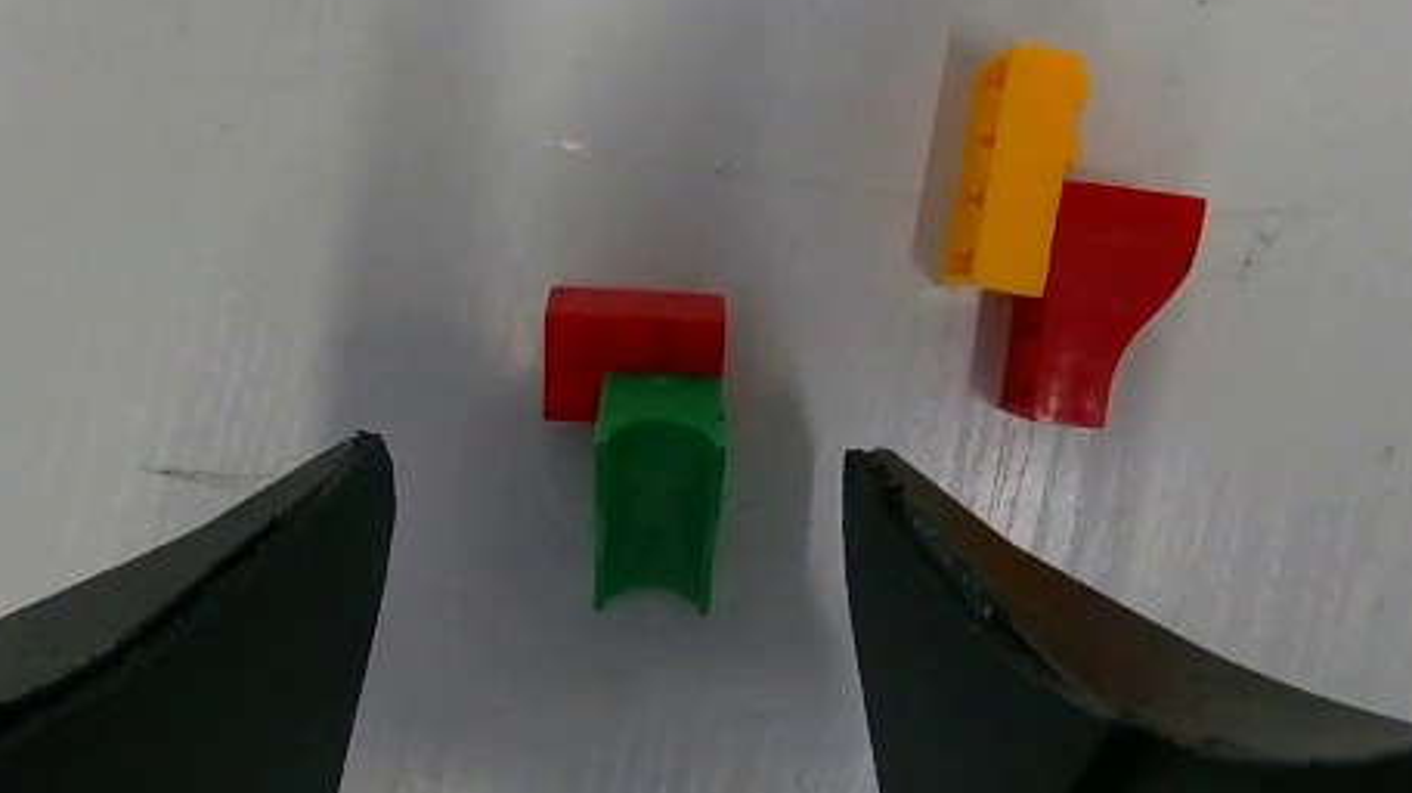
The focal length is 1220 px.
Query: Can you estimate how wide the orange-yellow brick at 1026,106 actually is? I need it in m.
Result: ~0.014 m
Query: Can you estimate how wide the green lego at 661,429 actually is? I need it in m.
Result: ~0.016 m
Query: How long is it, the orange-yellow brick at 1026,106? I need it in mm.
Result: ~32 mm
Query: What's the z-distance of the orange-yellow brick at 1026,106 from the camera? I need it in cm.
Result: ~15.7 cm
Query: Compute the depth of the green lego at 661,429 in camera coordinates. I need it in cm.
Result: ~15.1 cm
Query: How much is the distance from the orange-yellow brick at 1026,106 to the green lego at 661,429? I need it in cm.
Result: ~6.3 cm
